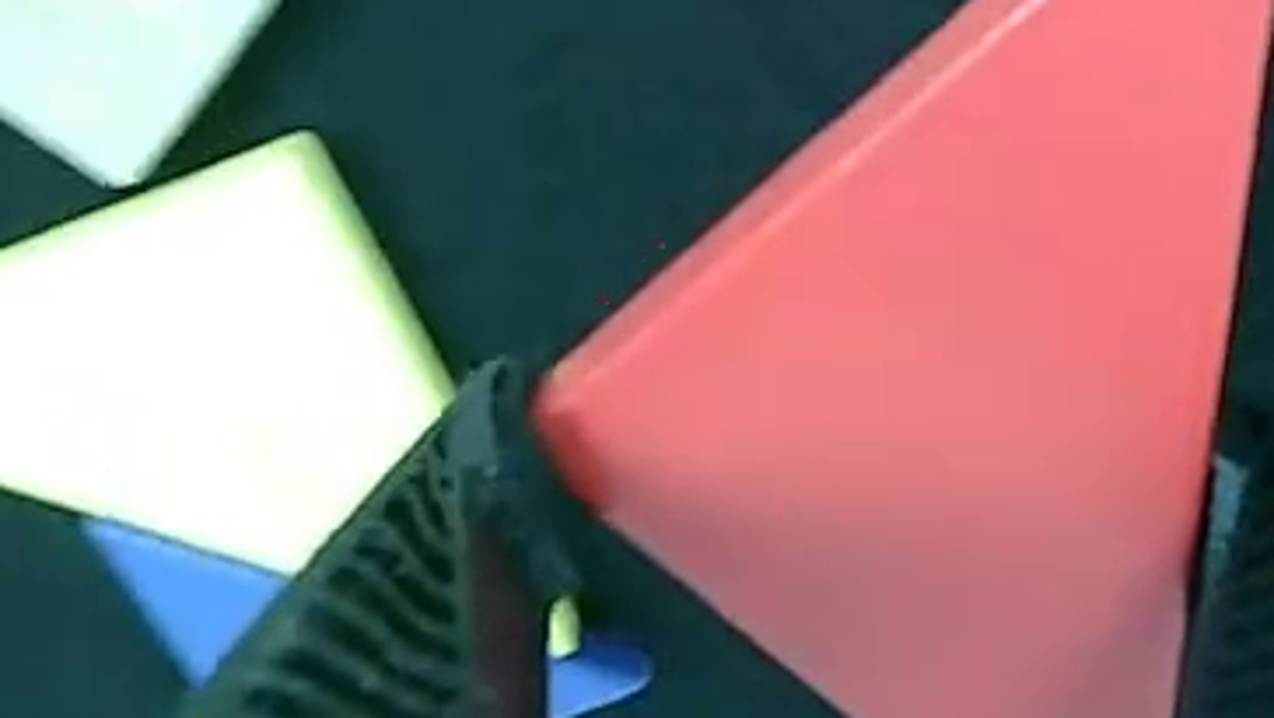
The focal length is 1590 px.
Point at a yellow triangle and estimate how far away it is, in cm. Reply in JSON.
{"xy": [201, 362], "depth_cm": 17.3}
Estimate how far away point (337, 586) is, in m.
0.103
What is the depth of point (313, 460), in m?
0.178
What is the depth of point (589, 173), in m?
0.177
